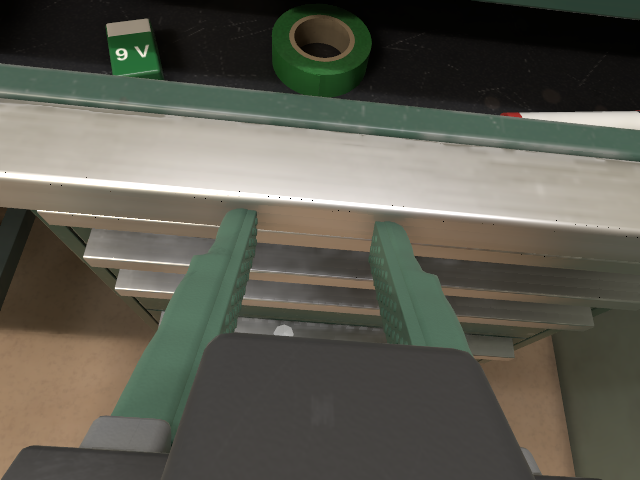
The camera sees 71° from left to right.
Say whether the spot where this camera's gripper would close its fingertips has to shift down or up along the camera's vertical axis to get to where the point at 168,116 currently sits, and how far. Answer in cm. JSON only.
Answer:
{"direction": "up", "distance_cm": 4.5}

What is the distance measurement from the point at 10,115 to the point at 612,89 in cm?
35.0

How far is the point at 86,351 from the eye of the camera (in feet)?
3.325

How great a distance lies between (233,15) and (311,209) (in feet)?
0.689

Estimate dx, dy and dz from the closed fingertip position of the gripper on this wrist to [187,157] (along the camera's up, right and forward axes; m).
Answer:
(0.028, -0.046, -0.006)

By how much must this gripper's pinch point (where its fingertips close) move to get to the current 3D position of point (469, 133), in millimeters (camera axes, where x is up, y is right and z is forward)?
(40, 61, 7)

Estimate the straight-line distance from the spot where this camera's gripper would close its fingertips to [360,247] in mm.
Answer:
213

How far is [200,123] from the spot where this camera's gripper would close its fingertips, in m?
0.061

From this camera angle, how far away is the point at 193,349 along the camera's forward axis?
9.2 centimetres

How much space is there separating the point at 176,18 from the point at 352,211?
22.3 cm

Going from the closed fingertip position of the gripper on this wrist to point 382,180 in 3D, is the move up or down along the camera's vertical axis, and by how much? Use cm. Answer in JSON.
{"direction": "up", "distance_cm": 2.0}

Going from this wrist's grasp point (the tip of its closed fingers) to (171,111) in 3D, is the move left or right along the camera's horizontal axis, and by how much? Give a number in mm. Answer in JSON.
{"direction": "left", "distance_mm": 54}

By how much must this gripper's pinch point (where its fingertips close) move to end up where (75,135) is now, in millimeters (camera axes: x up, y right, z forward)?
(36, -87, -6)

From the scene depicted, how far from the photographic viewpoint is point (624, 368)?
87.3cm

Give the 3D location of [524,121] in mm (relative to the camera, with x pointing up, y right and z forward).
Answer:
(48, 83, 181)

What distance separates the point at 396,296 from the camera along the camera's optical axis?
0.122 metres

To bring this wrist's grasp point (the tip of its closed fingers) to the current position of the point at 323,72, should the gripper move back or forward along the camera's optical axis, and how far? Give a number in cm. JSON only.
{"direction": "forward", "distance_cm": 9.5}

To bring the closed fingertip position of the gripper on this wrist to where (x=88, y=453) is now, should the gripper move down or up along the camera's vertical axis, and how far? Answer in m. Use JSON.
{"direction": "down", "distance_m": 0.030}

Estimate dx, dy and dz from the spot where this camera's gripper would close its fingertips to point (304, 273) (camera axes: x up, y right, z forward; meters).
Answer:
(-0.035, -0.013, 0.279)

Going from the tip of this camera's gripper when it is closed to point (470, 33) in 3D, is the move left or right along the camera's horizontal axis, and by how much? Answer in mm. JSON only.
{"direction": "right", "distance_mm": 109}
